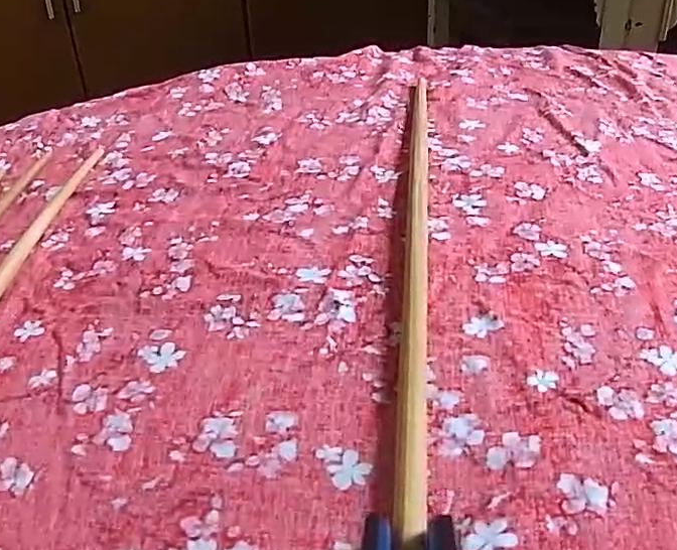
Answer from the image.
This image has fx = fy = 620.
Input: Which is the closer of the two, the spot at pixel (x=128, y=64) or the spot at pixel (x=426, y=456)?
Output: The spot at pixel (x=426, y=456).
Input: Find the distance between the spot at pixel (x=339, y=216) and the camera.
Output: ~21.4 cm.
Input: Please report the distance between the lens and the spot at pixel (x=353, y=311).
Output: ~17.6 cm.
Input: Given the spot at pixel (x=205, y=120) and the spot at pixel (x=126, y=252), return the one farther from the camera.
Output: The spot at pixel (x=205, y=120).
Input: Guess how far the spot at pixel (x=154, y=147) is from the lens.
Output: ~26.4 cm.
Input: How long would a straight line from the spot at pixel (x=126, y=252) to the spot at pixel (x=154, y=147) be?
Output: ~7.4 cm.
